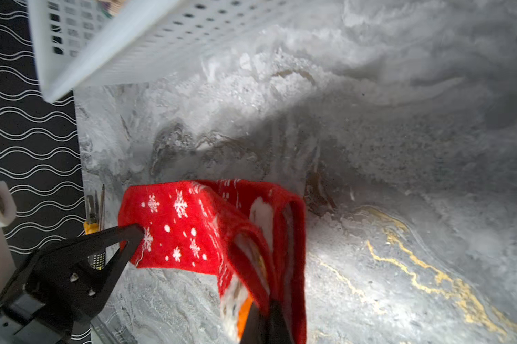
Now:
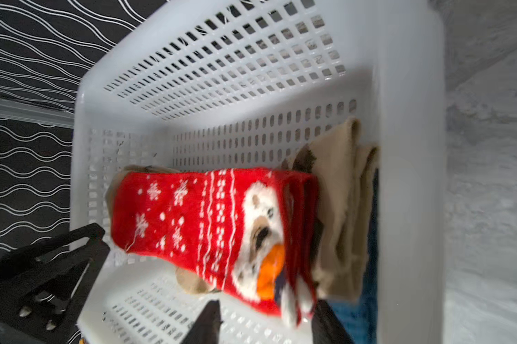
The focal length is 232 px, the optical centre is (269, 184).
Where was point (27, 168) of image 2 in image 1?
[9, 47]
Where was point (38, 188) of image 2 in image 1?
[24, 72]
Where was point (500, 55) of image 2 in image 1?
out of view
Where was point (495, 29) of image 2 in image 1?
out of view
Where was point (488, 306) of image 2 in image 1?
out of view
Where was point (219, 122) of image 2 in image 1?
out of view
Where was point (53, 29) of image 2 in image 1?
out of view
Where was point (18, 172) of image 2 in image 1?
out of view
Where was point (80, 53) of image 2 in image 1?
out of view
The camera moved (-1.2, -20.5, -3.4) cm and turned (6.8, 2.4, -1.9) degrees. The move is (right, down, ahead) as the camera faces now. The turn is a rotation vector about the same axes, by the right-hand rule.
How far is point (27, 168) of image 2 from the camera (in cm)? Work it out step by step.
Match in image 1: (9, 47)
Lens distortion: small, but non-square pixels can throw off triangulation
Depth by eye ~ 55.1 cm
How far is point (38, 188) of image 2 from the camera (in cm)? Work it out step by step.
Match in image 1: (24, 72)
Lens distortion: small, but non-square pixels can throw off triangulation
Depth by eye ~ 56.6 cm
